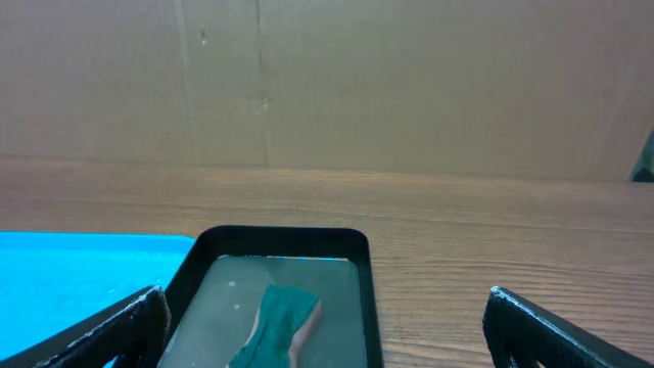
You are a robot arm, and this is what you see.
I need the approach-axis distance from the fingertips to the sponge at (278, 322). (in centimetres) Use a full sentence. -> The approach depth from the fingertips to the sponge at (278, 322) is about 12.9 cm.
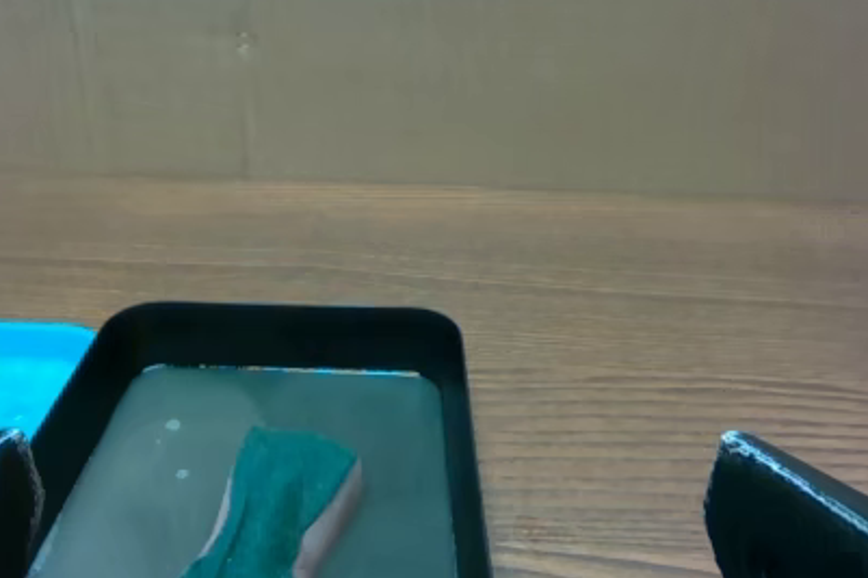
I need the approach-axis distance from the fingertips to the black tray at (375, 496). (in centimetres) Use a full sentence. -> The approach depth from the fingertips to the black tray at (375, 496) is about 16.1 cm.
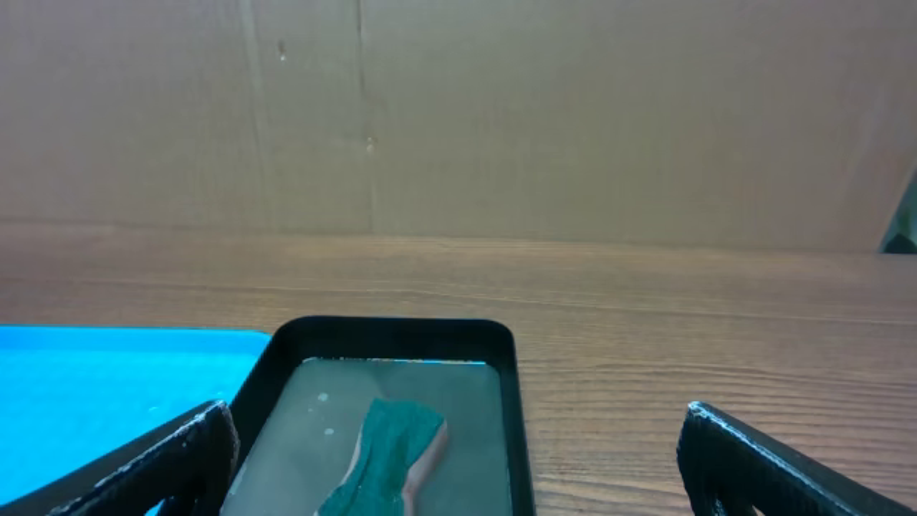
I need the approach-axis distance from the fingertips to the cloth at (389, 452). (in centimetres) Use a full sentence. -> The approach depth from the fingertips to the cloth at (389, 452) is about 12.9 cm.
